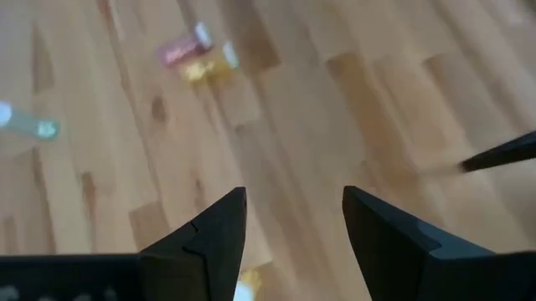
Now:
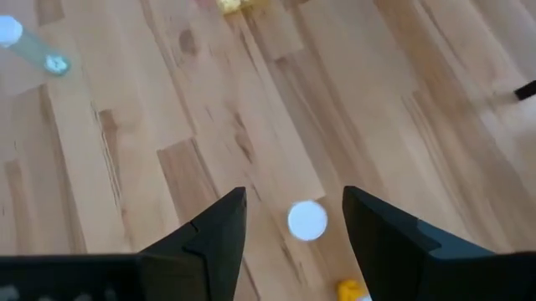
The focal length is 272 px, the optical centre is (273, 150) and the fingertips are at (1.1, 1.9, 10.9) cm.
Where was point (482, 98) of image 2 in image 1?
[429, 168]
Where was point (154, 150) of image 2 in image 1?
[126, 211]
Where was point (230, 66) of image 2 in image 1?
[194, 132]
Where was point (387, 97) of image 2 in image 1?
[336, 166]
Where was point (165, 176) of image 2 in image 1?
[134, 237]
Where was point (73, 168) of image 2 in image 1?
[57, 225]
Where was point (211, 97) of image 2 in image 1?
[176, 163]
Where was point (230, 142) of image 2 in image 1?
[190, 205]
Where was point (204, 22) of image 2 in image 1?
[174, 90]
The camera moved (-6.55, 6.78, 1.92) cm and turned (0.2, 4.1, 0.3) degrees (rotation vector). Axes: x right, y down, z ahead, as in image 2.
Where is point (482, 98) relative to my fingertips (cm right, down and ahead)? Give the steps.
Match in image 1: (429, 168)
Lens distortion: small
With the camera's turn undone = (429, 168) rotated by (-0.2, -4.1, -0.3) degrees = (404, 168)
Shift in x = 404 - 482 = -78 px
Pixels from centre = 404 - 273 = 131 px
Depth = (focal length · move right - pixels from centre · move ahead) / shift = (272 · (-6.55) - 131 · 1.92) / (-78) = (-1781.6 - 251.52) / (-78) = -2033.12 / (-78) = 26.1 cm
Right of the camera ≈ 20.3 cm
Down from the camera ≈ -5.1 cm
From the fingertips = (right, down, depth) - fingertips = (20.3, -5.1, 26.1) - (1.1, 1.9, 10.9) = (19.2, -7.0, 15.2) cm
Between the fingers? no
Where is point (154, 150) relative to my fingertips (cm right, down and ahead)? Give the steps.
Match in image 1: (126, 211)
Lens distortion: small
With the camera's turn undone = (126, 211) rotated by (-0.2, -4.1, -0.3) degrees = (100, 215)
Shift in y = 215 - 150 = 65 px
Pixels from centre = 215 - 150 = 65 px
Depth = (focal length · move down - pixels from centre · move ahead) / shift = (272 · 6.78 - 65 · 1.92) / 65 = (1844.16 - 124.8) / 65 = 1719.36 / 65 = 26.5 cm
Right of the camera = (x - centre x) · depth / focal length = (154 - 273) · 26.5 / 272 = -11.6 cm
Down from the camera = (y - centre y) · depth / focal length = (150 - 150) · 26.5 / 272 = 0.0 cm
From the fingertips = (right, down, depth) - fingertips = (-11.6, 0.0, 26.5) - (1.1, 1.9, 10.9) = (-12.7, -1.9, 15.6) cm
Between the fingers? no
